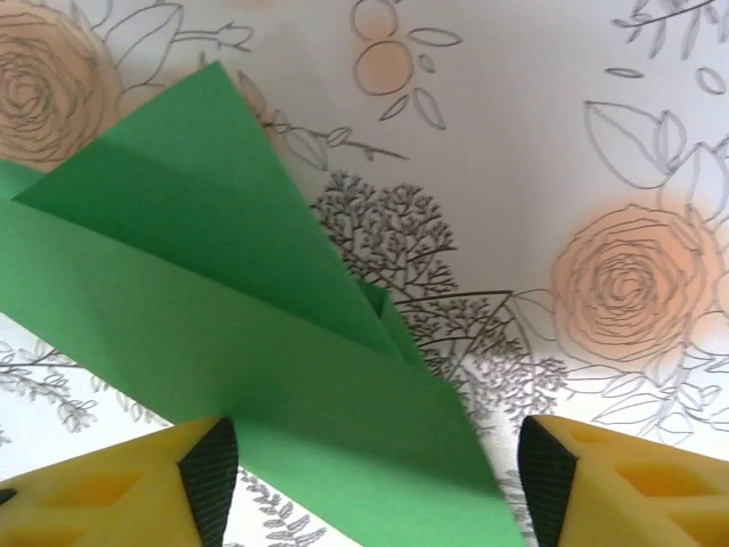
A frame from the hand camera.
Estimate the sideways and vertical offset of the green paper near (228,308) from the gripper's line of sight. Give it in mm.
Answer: Left 31 millimetres, then up 25 millimetres
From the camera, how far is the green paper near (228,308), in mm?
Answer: 93 millimetres
